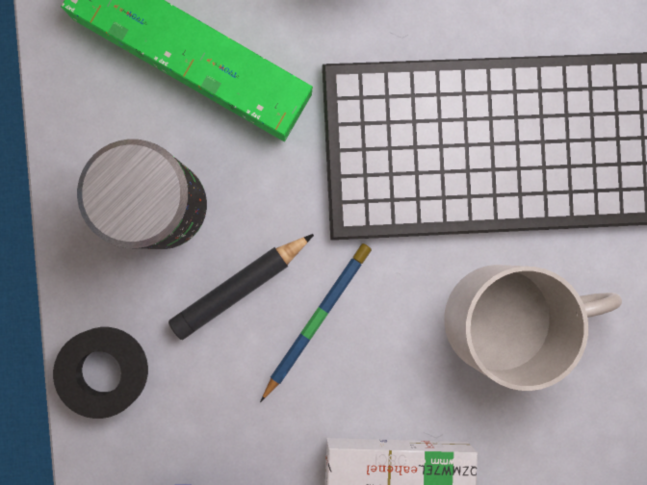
viewer distance to the mug at (521, 323): 0.631 m.
the marker at (236, 288) camera distance: 0.609 m.
deeper object, the can at (141, 196) vs the pencil at (317, 319): The pencil.
the point at (111, 233) distance from lens: 0.503 m.
true distance the point at (111, 233) to the can at (141, 196): 0.028 m.
viewer distance to the point at (89, 221): 0.504 m.
sensor-to-point at (553, 413) distance: 0.635 m.
